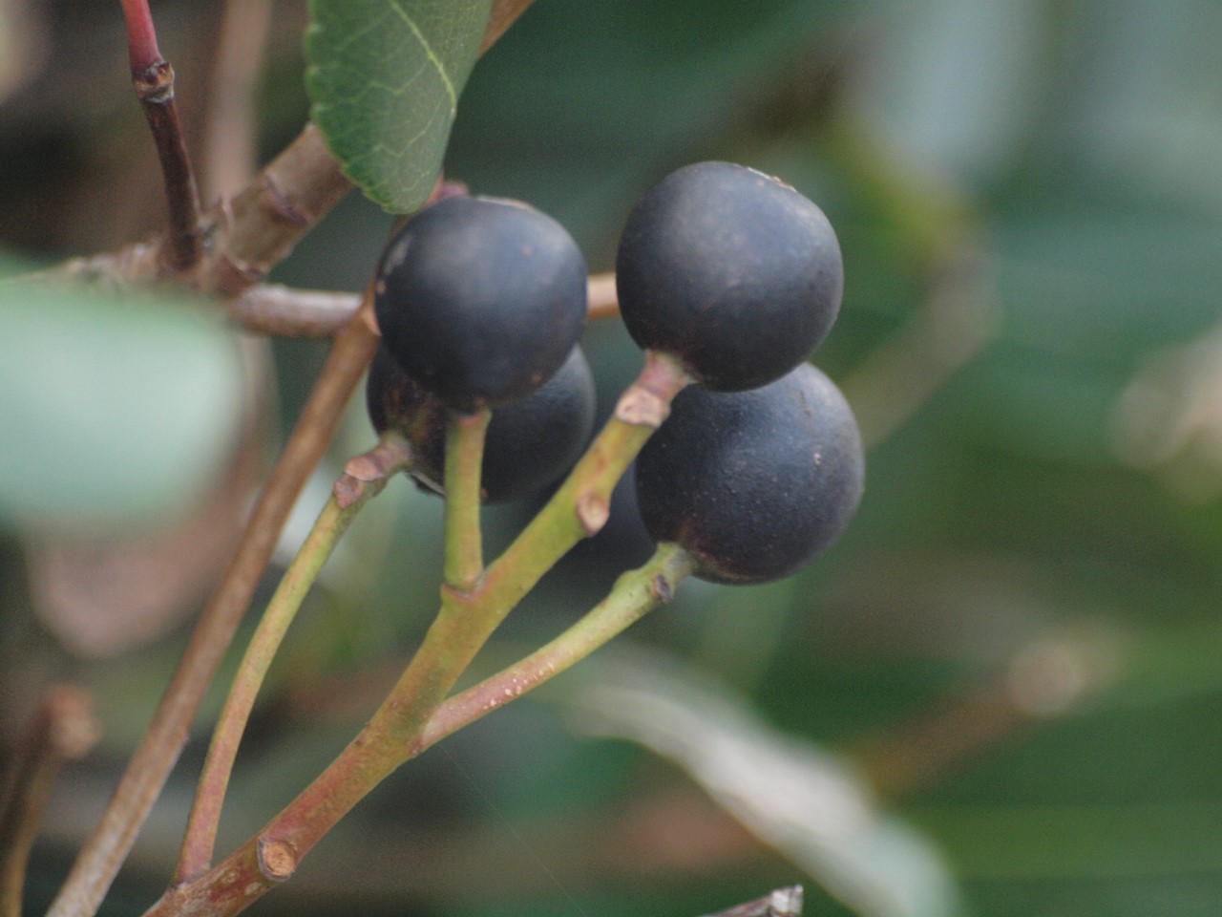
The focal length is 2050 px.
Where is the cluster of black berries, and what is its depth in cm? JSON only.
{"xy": [676, 302], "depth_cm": 8.3}
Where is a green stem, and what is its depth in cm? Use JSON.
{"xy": [270, 640], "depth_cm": 8.5}
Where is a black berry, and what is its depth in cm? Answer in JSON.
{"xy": [728, 275], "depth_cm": 8.2}
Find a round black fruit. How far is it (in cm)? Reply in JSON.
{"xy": [510, 431], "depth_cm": 9.0}
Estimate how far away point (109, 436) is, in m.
0.07
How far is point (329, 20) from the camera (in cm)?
7.9
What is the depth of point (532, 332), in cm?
8.1
